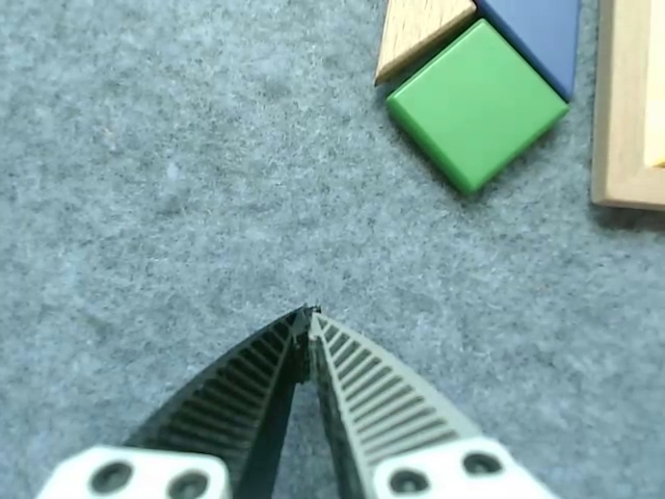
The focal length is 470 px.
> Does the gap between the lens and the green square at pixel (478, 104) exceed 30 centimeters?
no
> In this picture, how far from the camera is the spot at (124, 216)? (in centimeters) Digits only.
13.9
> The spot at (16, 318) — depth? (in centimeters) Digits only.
13.8
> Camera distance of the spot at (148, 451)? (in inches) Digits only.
3.0
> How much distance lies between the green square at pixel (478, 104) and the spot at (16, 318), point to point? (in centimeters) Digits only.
14.5
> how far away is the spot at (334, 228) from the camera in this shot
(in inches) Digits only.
5.3
